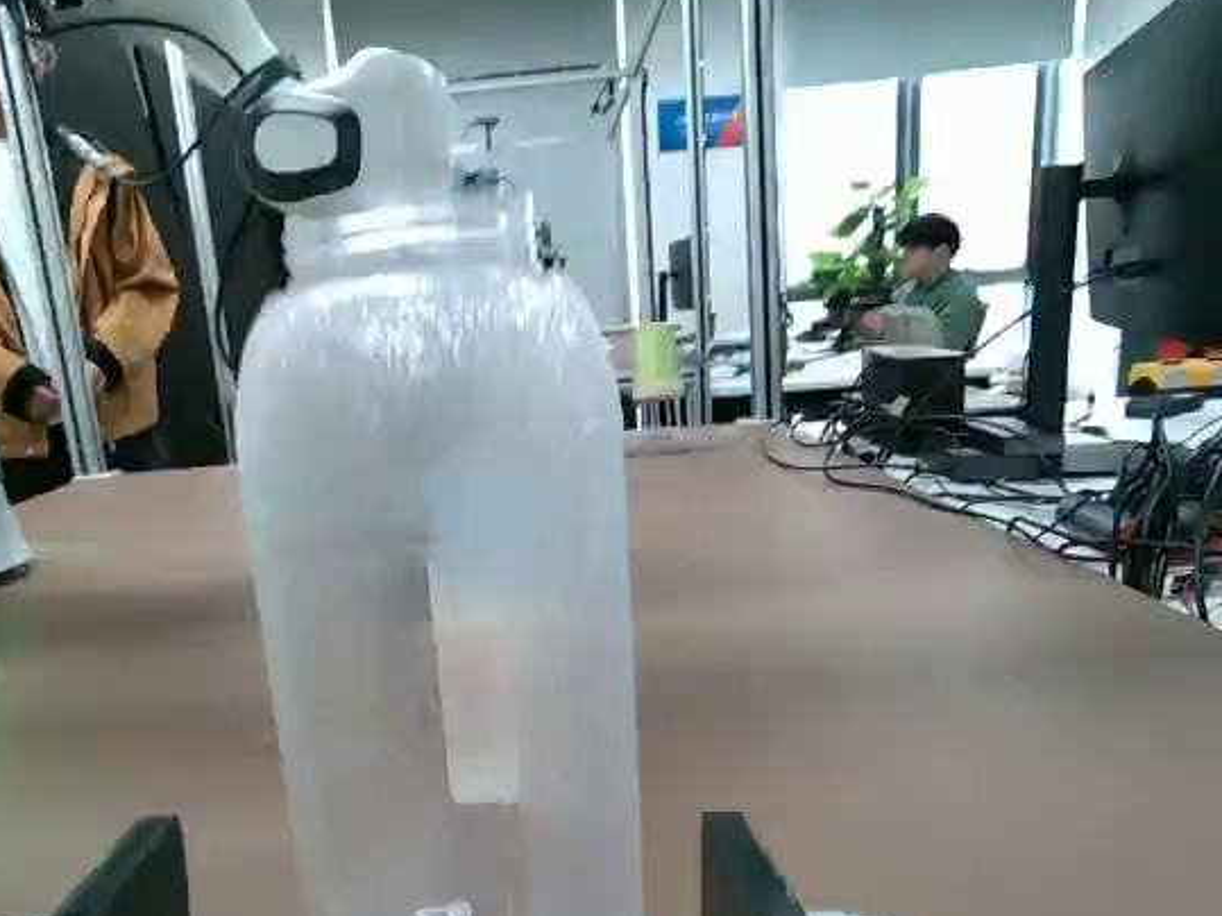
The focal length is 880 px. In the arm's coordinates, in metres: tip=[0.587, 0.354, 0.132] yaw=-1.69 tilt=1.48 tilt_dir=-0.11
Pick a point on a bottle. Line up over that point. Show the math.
Bottle: pixel (443, 490)
Going straight down, the gripper lands: below the picture
Offset right in the picture ≈ 0.002 m
Offset up in the picture ≈ 0.029 m
Picture right, in the arm's axes = (cos(yaw), sin(yaw)) = (cos(-1.69), sin(-1.69)) = (-0.119, -0.993)
Picture up, in the arm's axes = (-sin(yaw), cos(yaw)) = (0.993, -0.119)
Move = offset right · picture right + offset up · picture up = 0.002 · (-0.119, -0.993) + 0.029 · (0.993, -0.119) = (0.029, -0.005) m
Target = tip + move = (0.587, 0.354) + (0.029, -0.005) = (0.616, 0.349) m
Distance to move = √(0.029² + (-0.005)²) = 0.029 m
Lined up to begin with (within 0.02 m)? 0.029 ≥ 0.02, so no
